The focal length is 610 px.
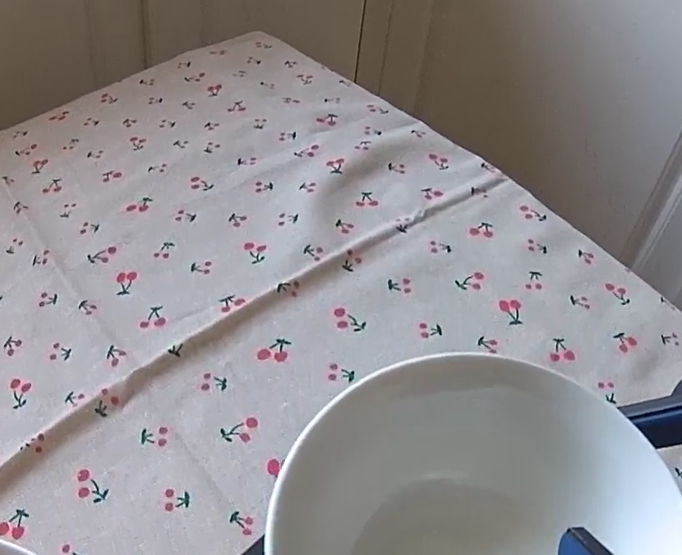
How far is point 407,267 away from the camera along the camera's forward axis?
34.0cm

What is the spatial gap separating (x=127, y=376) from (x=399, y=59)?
804mm

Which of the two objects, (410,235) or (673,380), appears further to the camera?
(410,235)

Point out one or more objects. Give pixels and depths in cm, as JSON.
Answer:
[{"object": "cherry-print tablecloth", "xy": [150, 268], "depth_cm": 33.5}, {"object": "plain white bowl", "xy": [479, 500], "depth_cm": 16.3}]

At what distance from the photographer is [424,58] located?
91.1 cm

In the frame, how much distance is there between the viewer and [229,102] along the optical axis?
463 millimetres

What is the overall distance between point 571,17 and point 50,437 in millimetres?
717

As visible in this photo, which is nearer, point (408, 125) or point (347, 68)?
point (408, 125)

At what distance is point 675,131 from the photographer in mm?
641

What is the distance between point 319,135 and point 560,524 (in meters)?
0.330

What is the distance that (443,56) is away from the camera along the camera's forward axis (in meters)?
0.878

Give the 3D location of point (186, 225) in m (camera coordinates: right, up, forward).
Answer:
(-0.093, 0.033, 0.361)

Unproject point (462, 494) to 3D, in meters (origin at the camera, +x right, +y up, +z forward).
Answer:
(0.034, -0.061, 0.162)

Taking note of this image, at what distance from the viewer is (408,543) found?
153mm

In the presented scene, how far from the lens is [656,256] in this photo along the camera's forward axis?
728 millimetres

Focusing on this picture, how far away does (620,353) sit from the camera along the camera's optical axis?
30.3cm

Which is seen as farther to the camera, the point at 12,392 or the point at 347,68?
the point at 347,68

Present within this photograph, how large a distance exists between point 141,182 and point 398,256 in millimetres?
178
